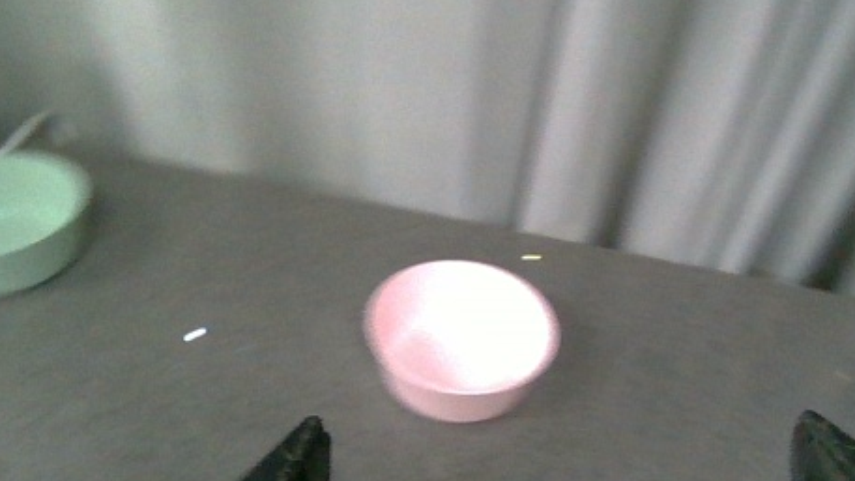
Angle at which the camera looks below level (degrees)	38 degrees
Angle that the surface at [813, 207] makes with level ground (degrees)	86 degrees
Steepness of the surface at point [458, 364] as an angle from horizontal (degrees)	3 degrees
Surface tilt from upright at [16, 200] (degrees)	46 degrees
